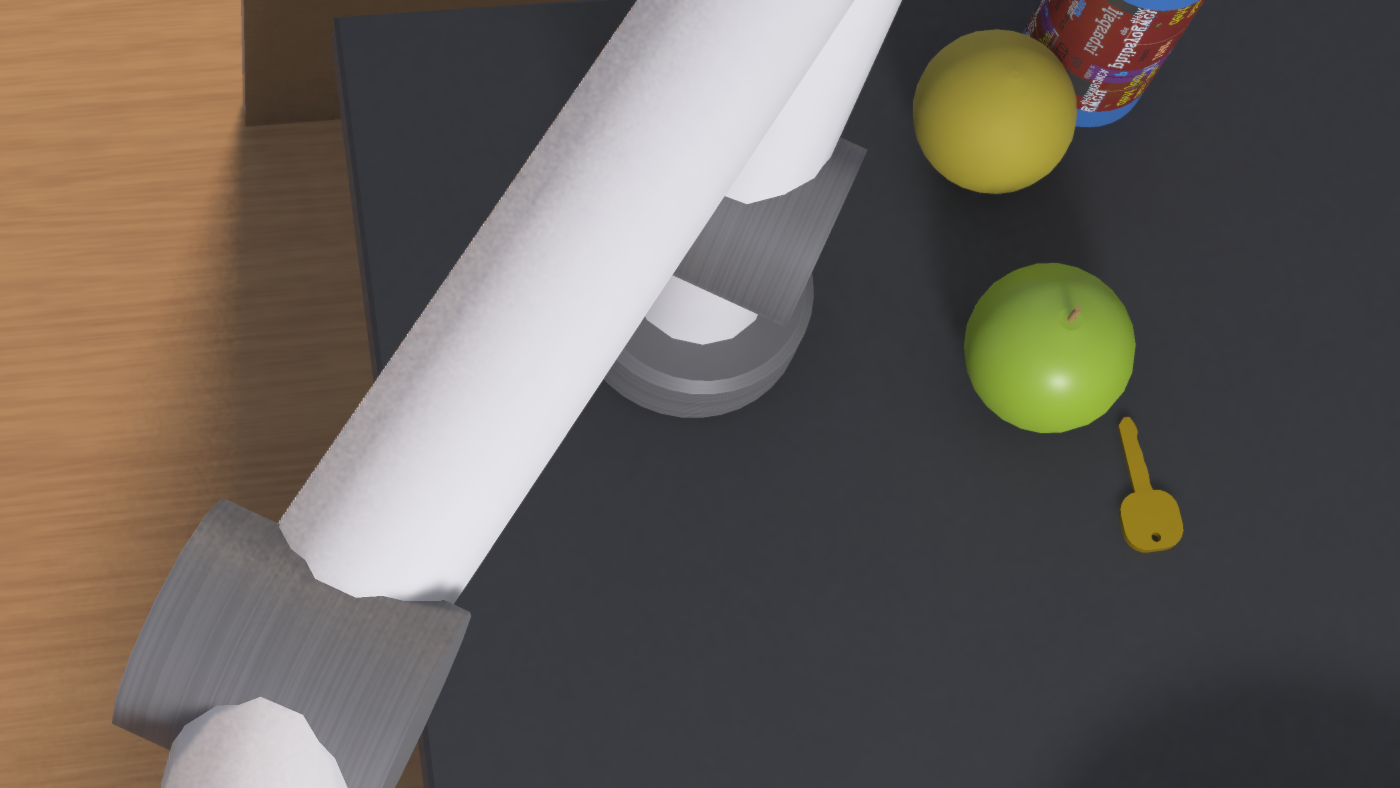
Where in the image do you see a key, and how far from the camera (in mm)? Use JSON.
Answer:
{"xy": [1145, 501], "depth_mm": 1108}

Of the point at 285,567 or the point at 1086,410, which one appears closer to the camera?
the point at 285,567

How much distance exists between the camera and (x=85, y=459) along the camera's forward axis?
1822 mm

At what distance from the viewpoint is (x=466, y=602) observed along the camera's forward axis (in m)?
1.056

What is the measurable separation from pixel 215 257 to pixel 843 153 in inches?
38.53

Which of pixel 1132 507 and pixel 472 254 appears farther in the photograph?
pixel 1132 507

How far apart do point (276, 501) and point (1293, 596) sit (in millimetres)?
891

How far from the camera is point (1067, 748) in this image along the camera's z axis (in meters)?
1.071

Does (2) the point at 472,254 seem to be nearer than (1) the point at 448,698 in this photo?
Yes

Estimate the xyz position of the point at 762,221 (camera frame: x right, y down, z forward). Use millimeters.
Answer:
(22, -61, 969)

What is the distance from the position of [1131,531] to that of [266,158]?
3.168 feet

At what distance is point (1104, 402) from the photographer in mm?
1078

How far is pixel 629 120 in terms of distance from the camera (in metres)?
0.791

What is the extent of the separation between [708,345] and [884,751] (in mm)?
171

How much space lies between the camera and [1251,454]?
112.6 cm

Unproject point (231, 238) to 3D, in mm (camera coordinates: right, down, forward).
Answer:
(-321, -107, 1891)

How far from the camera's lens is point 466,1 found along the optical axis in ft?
5.899

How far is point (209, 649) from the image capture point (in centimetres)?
74.1
